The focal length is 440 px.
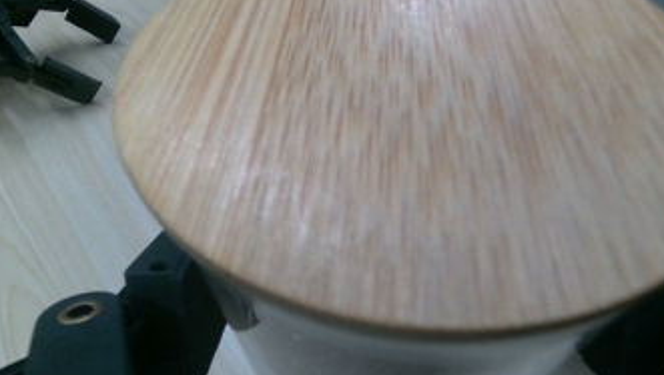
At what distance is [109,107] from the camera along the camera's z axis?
0.33m

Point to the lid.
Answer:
(432, 137)

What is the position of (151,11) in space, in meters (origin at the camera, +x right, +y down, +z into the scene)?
(-0.180, -0.177, 0.440)

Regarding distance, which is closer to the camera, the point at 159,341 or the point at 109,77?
the point at 159,341

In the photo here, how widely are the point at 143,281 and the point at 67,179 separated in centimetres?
25.3

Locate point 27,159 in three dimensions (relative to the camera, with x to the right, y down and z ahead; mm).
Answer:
(-203, -19, 295)

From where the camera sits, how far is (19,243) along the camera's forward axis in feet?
0.81

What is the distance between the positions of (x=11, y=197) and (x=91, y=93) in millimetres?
97

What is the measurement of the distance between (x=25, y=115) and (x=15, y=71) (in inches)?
1.79

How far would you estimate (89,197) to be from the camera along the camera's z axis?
0.27m

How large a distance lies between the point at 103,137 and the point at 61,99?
0.07 meters

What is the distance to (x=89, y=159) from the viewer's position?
0.29m

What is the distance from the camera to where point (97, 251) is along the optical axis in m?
0.24

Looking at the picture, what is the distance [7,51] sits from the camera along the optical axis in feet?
0.97

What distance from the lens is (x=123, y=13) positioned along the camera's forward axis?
43.8cm

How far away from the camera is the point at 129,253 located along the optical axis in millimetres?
239
